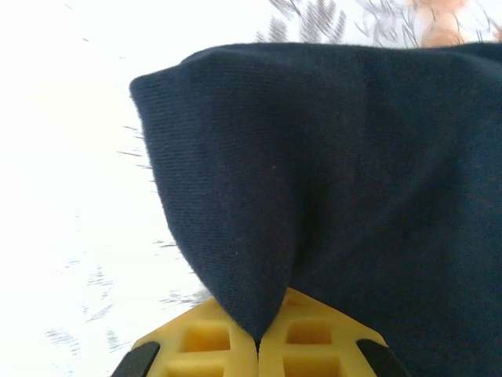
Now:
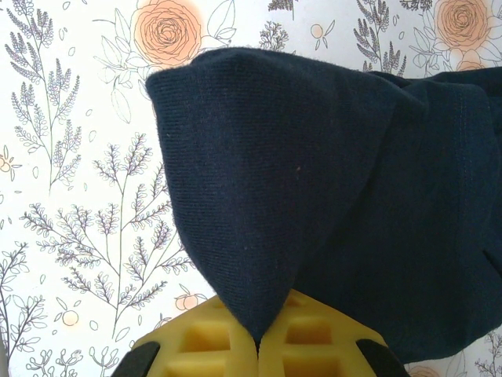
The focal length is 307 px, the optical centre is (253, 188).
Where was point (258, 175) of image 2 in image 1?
moved
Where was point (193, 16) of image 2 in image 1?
out of view
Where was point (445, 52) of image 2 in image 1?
[408, 10]
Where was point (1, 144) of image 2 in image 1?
out of view
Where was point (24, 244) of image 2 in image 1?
out of view
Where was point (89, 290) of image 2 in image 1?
out of view
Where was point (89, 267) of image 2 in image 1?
out of view
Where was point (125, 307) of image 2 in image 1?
out of view
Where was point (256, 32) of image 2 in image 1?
out of view
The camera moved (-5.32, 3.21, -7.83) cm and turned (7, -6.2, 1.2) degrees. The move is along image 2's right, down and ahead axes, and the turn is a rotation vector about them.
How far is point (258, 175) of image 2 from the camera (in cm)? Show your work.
Same point in image 1: it moved, so can't triangulate
Estimated depth: about 6.5 cm
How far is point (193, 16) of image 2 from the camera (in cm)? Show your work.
Same point in image 1: out of view, so can't triangulate
Estimated depth: about 17.7 cm
